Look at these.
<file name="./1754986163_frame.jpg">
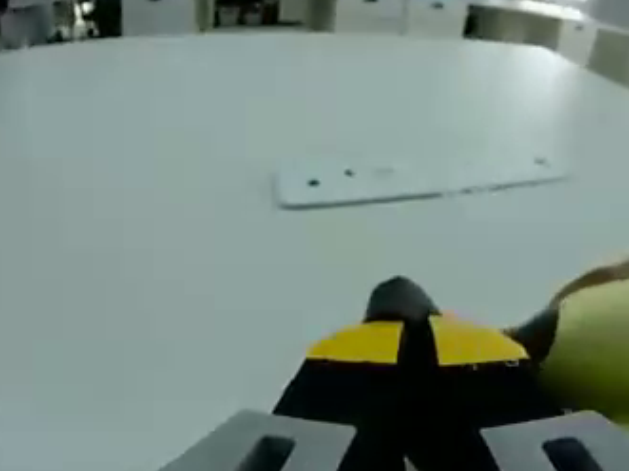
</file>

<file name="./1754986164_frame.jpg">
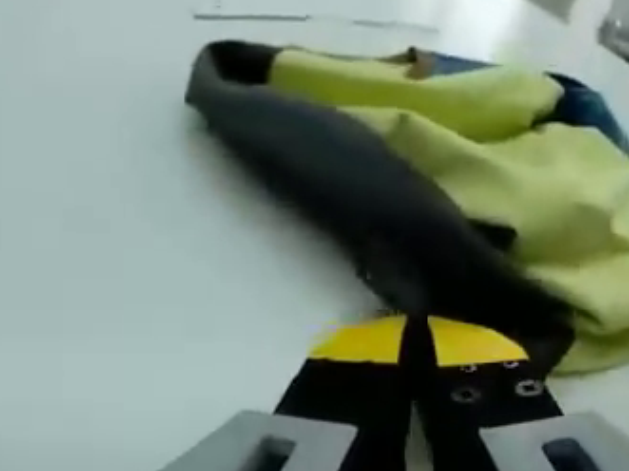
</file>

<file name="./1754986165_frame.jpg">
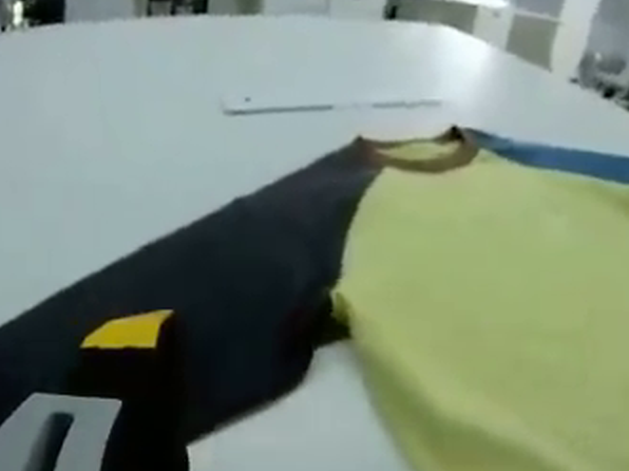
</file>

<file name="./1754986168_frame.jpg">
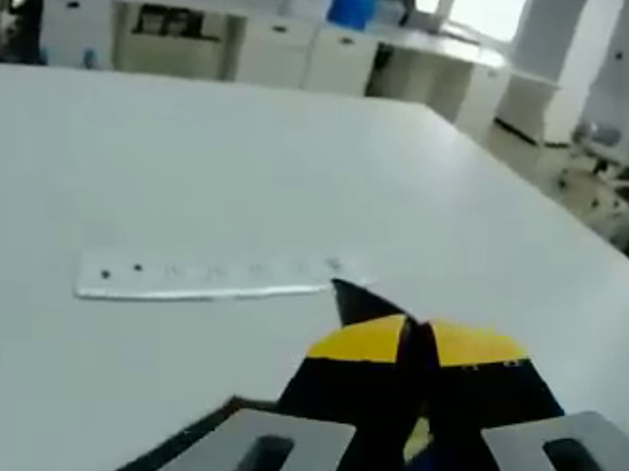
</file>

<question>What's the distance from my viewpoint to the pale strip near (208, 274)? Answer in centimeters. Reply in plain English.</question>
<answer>About 37.3 centimetres.</answer>
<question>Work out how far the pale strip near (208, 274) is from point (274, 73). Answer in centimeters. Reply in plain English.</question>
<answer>Looks like 197.3 centimetres.</answer>
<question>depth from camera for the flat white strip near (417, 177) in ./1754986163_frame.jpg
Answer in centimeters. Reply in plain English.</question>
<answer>Maybe 32.8 centimetres.</answer>
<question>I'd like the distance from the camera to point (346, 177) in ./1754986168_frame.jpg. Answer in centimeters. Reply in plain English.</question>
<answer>59.0 centimetres from the camera.</answer>
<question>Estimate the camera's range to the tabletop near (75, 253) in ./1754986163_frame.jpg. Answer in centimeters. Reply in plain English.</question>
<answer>It's 24.5 centimetres away.</answer>
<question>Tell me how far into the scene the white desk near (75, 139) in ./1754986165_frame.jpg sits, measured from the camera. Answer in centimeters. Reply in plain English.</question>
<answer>The camera is 34.9 centimetres from the white desk near (75, 139) in ./1754986165_frame.jpg.</answer>
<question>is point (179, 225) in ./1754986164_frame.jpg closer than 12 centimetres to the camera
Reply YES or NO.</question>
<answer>NO</answer>
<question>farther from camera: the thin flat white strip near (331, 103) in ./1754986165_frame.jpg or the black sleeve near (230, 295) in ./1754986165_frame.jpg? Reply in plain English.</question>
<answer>The thin flat white strip, it's more distant.</answer>
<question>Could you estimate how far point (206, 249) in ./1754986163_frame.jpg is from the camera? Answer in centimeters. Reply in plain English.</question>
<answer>That's 25.8 centimetres.</answer>
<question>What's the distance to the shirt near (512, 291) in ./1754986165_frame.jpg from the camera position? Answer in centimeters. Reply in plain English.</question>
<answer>Estimated at 23.6 centimetres.</answer>
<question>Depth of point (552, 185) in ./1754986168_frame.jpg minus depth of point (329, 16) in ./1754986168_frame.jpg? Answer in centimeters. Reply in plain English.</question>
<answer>Close to 58.3 centimetres.</answer>
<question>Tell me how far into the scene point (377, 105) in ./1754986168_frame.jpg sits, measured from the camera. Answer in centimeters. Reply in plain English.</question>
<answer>92.9 centimetres or so.</answer>
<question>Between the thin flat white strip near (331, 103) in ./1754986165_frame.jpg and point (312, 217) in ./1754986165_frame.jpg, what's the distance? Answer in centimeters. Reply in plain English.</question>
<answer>Best guess: 22.5 centimetres.</answer>
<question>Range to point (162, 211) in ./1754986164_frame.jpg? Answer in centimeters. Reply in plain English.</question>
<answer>Depth: 19.0 centimetres.</answer>
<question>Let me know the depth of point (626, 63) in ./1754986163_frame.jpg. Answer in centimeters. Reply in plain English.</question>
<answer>About 259.4 centimetres.</answer>
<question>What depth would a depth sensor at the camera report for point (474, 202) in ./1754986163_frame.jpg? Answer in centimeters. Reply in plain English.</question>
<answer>Approximately 30.3 centimetres.</answer>
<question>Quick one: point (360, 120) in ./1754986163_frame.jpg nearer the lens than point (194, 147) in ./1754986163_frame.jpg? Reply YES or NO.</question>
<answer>NO</answer>
